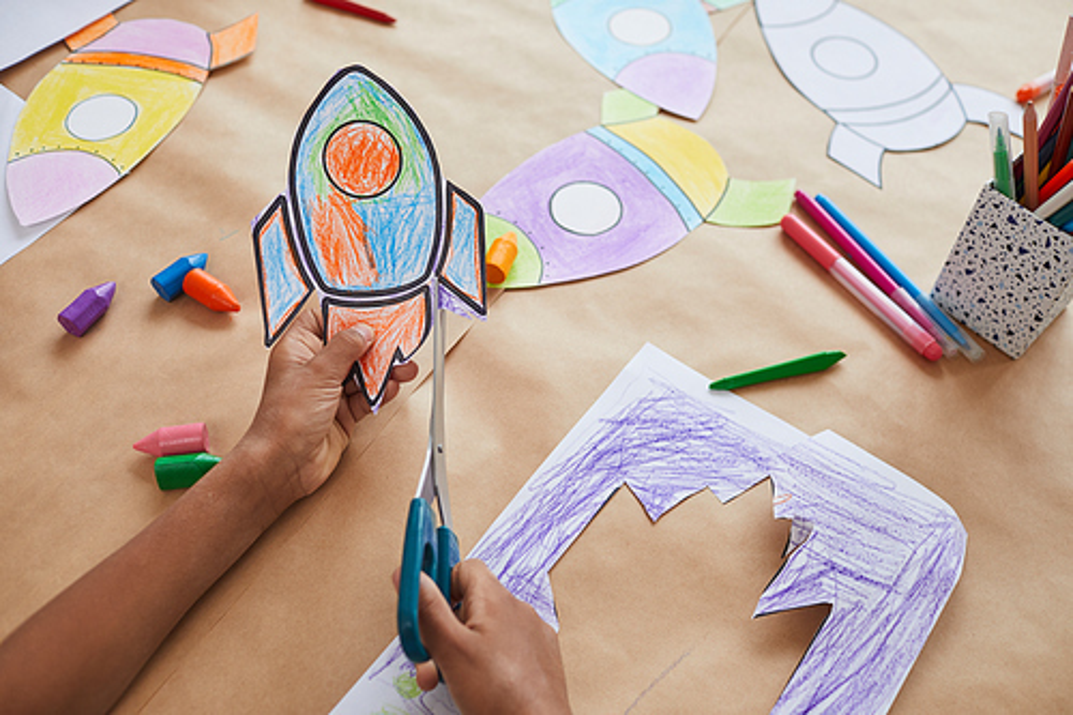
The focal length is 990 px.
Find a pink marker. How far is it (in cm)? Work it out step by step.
Pixel: (874, 269)
Opposite edges: (795, 192), (953, 353)
Size in pixels = √((953 − 795)² + (353 − 192)²) = 226 px
Physical size ≈ 13.8 cm
Depth = focal length × physical size ÷ size in pixels = 990 × 13.8 ÷ 226 = 60.5 cm
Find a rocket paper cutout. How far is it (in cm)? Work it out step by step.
Pixel: (370, 226)
Opposite edges: (348, 67), (378, 402)
Size in pixels = √((378 − 348)² + (402 − 67)²) = 336 px
Physical size ≈ 18.0 cm
Depth = focal length × physical size ÷ size in pixels = 990 × 18.0 ÷ 336 = 53.0 cm
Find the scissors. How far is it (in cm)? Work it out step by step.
Pixel: (423, 520)
Opposite edges: (419, 662), (436, 284)
Size in pixels = √((436 − 419)² + (662 − 284)²) = 378 px
Physical size ≈ 16.8 cm
Depth = focal length × physical size ÷ size in pixels = 990 × 16.8 ÷ 378 = 44.0 cm
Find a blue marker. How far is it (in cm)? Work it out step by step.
Pixel: (904, 282)
Opposite edges: (818, 194), (979, 357)
Size in pixels = √((979 − 818)² + (357 − 194)²) = 229 px
Physical size ≈ 13.3 cm
Depth = focal length × physical size ÷ size in pixels = 990 × 13.3 ÷ 229 = 57.5 cm
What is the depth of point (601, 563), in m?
0.501
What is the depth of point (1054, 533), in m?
0.515
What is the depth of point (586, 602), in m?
0.490
